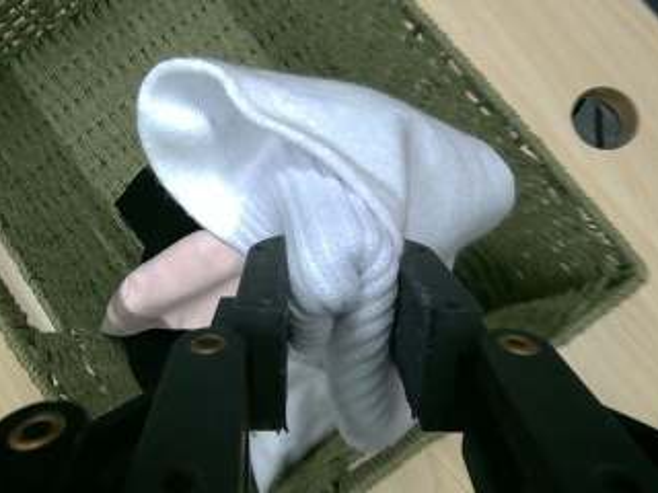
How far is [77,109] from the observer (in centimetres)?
33.0

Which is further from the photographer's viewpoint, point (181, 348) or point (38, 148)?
point (38, 148)

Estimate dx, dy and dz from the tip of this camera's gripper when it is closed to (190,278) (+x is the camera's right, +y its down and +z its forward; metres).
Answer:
(-0.088, 0.014, 0.164)

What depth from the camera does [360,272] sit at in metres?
0.094

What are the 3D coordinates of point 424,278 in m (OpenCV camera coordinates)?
(0.018, 0.006, 0.086)

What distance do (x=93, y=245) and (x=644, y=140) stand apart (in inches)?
16.40

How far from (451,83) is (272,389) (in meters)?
0.213

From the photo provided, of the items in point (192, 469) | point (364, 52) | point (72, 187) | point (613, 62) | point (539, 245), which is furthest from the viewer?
point (613, 62)

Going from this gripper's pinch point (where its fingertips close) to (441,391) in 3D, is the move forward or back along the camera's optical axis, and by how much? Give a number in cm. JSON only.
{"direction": "back", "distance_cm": 3.5}

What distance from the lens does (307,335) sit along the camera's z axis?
9.6cm

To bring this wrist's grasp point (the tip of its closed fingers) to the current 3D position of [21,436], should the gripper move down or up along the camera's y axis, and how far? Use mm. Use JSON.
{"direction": "down", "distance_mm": 17}

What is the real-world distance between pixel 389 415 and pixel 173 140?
9.0 centimetres

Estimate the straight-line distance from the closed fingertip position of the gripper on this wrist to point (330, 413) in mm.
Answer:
180

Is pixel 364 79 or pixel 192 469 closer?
pixel 192 469

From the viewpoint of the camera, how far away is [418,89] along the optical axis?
27.0 centimetres

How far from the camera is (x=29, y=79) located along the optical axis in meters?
0.331

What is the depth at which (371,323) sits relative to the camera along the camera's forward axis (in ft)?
0.308

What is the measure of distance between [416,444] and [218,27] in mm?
322

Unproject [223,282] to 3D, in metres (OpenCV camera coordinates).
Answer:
(-0.068, 0.023, 0.284)

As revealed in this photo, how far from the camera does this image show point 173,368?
0.202 feet

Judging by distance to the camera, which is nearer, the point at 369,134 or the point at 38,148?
the point at 369,134

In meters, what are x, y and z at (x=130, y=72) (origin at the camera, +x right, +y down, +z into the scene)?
(-0.154, -0.135, 0.335)

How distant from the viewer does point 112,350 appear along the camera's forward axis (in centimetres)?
28.3

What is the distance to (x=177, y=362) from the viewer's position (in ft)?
0.207

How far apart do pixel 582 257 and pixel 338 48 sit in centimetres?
21.1

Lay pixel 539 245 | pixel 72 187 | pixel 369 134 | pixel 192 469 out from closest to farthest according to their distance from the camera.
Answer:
pixel 192 469 → pixel 369 134 → pixel 539 245 → pixel 72 187

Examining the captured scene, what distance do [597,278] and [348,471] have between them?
0.508 feet
